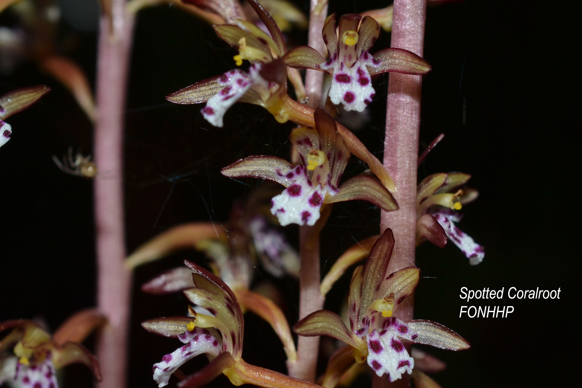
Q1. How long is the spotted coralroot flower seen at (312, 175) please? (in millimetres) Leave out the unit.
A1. 14

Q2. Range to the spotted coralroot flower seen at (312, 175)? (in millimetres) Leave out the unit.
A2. 67

